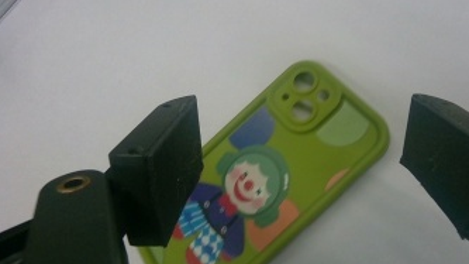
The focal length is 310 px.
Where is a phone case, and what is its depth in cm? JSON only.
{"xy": [290, 153], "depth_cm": 17.2}
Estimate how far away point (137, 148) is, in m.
0.07
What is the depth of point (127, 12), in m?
0.26
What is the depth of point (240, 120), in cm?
18.7
